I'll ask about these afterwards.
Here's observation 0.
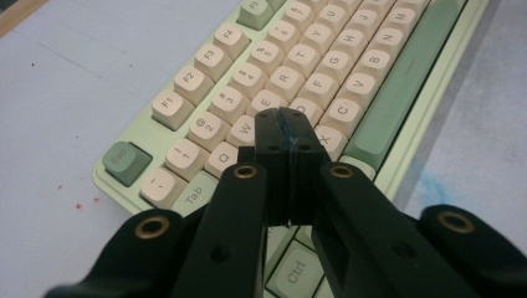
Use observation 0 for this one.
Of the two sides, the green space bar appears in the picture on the right.
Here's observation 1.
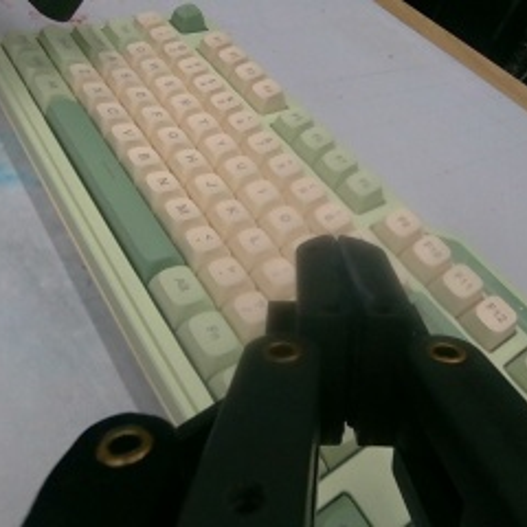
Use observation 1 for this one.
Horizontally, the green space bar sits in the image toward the left.
